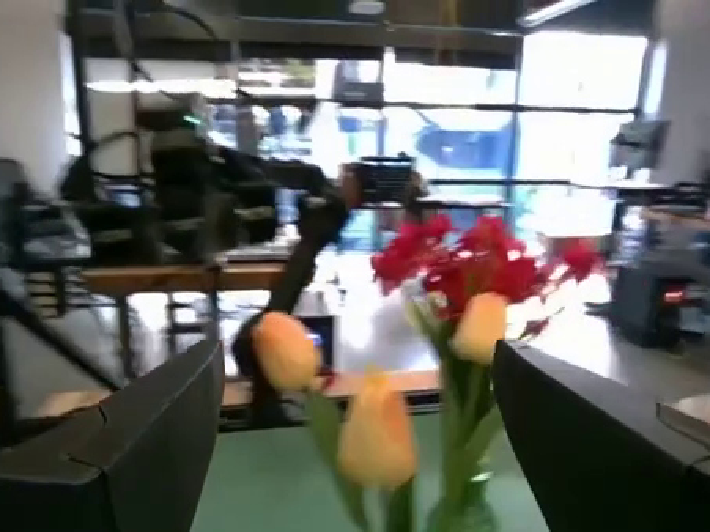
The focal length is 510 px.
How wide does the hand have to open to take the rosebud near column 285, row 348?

3.3 centimetres

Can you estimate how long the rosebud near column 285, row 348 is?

4.8 centimetres

